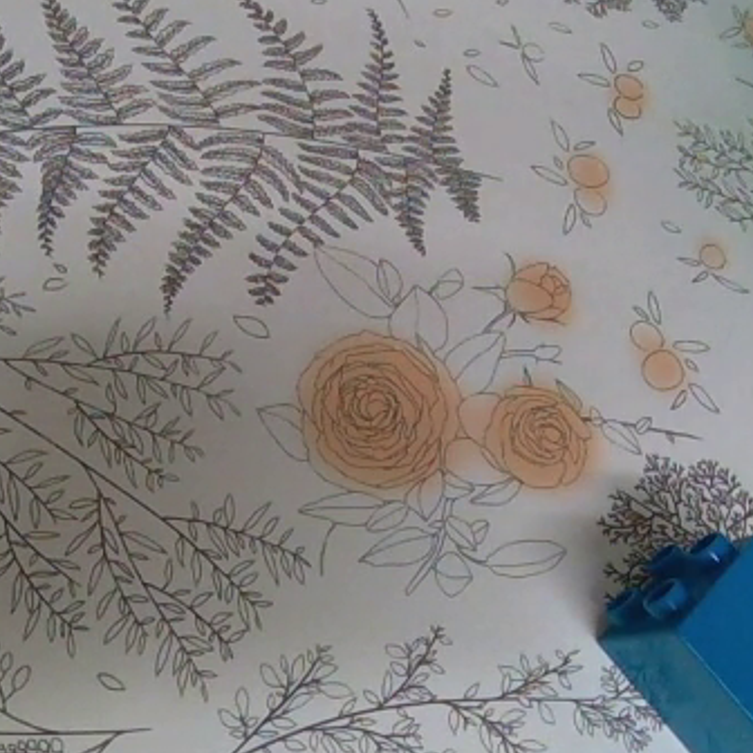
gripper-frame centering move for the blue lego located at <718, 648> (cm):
7.6 to the right, 5.4 down
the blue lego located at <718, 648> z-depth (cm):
17.3
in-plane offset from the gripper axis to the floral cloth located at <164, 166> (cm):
4.3 to the left, 2.2 up
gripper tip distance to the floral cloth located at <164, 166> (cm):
15.7
